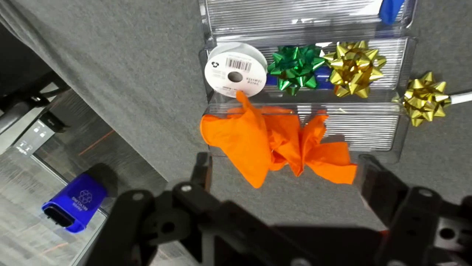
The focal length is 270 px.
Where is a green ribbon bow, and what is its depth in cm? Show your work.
Position in the image: (296, 67)
Edges: (268, 72), (317, 68)
Size in the image = √((317 − 268)² + (72 − 68)²) = 49 px
Physical size ≈ 5.9 cm
Distance = focal length × physical size / size in the image = 270 × 5.9 / 49 = 32.5 cm
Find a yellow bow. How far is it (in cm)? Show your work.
Position in the image: (354, 70)
Edges: (355, 43), (355, 94)
Size in the image = 94 − 43 = 51 px
Physical size ≈ 6.0 cm
Distance = focal length × physical size / size in the image = 270 × 6.0 / 51 = 31.8 cm
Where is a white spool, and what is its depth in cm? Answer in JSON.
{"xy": [236, 74], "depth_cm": 35.3}
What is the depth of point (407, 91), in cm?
36.6
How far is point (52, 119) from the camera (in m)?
1.526
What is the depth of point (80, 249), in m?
2.194
